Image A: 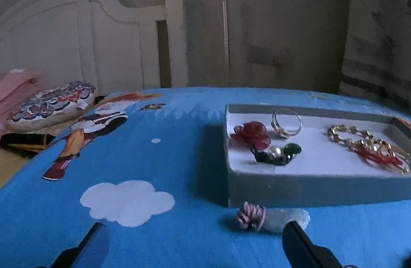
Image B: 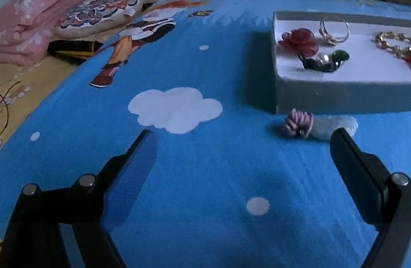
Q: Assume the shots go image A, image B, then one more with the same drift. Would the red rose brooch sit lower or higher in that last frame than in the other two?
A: Higher
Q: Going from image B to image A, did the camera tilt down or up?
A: Up
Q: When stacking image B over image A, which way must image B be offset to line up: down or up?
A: Down
